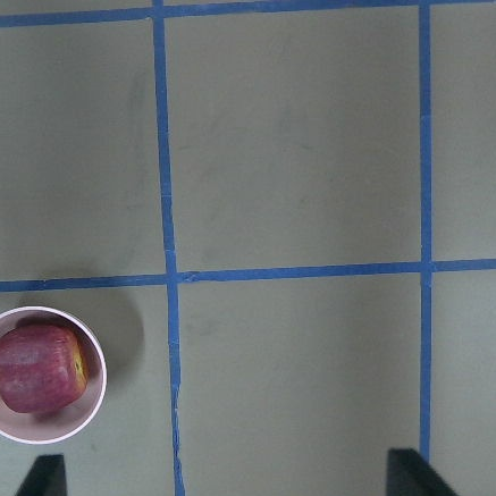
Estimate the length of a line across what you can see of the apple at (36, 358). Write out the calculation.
Physical size ~ 7.3 cm
Opposite edges: (30, 325), (47, 411)
Size in pixels = sqrt((47 - 30)**2 + (411 - 325)**2) = 88 px
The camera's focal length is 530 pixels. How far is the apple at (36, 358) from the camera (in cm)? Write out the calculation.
Distance = focal length * physical size / size in pixels = 530 * 7.3 / 88 = 44.0 cm
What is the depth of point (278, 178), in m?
0.478
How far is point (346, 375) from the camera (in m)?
0.498
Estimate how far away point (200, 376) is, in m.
0.500
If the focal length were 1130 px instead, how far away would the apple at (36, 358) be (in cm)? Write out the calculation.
Distance = focal length * physical size / size in pixels = 1130 * 7.3 / 88 = 93.7 cm
